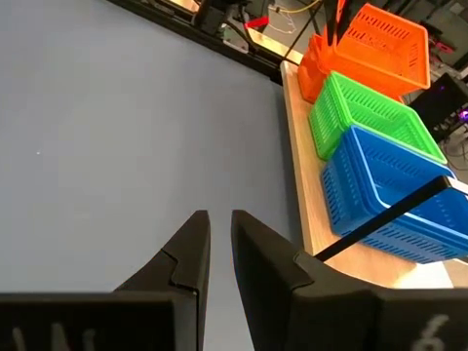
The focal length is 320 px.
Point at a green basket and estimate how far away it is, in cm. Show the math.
Position in the image: (384, 116)
Edge pixels: (310, 115), (419, 118)
Span in the image = sqrt((419 - 310)**2 + (118 - 115)**2) = 109 px
Real span ~ 15.4 cm
Depth = focal length * real span / span in the image = 320 * 15.4 / 109 = 45.2 cm
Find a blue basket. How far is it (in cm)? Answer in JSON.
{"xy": [356, 179], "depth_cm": 31.2}
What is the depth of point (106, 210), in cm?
29.4
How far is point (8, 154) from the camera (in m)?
0.29
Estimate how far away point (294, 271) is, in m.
0.07
